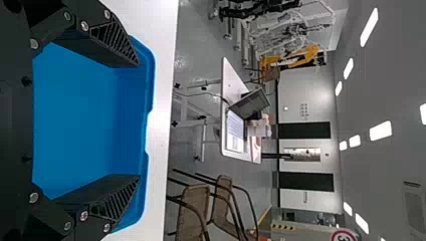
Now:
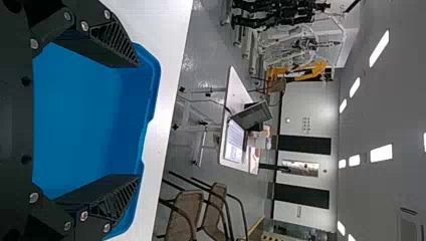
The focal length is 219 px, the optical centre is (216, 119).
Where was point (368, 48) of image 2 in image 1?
[358, 28]
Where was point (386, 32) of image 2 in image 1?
[374, 10]
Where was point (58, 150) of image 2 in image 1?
[62, 147]
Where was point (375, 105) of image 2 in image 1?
[370, 84]
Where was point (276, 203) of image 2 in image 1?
[282, 191]
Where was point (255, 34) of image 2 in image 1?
[244, 25]
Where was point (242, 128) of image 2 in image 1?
[241, 117]
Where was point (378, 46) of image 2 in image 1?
[367, 25]
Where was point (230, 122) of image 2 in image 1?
[228, 112]
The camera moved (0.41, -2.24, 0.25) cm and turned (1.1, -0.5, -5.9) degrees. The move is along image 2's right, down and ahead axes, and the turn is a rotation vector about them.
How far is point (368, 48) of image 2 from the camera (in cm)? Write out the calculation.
Same point in image 1: (358, 28)
Lens distortion: small
Corrected for the turn = (358, 28) rotated by (-1.1, 0.5, 5.9) degrees = (368, 47)
Disparity in y = 47 - 48 = -1 px, too small to triangulate
Estimated depth ≈ 575.2 cm
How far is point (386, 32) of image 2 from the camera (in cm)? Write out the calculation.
Same point in image 1: (374, 10)
Lens distortion: small
Corrected for the turn = (374, 10) rotated by (-1.1, 0.5, 5.9) degrees = (386, 31)
Disparity in y = 31 - 32 = -1 px, too small to triangulate
Estimated depth ≈ 459.0 cm
